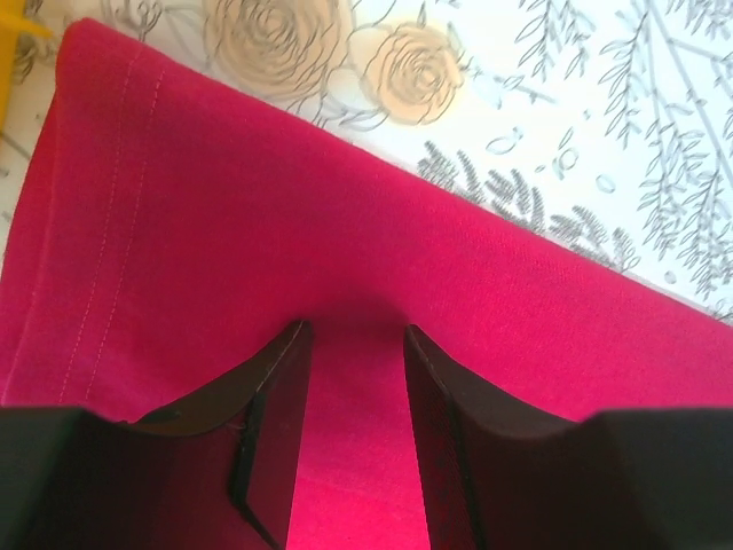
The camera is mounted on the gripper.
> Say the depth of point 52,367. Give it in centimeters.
13.9cm.
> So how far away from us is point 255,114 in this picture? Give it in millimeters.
125mm.
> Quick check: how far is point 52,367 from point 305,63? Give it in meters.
0.121m.
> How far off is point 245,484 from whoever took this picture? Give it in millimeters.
69mm.
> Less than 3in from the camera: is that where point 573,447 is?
Yes.
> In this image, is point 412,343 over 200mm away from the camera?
No.
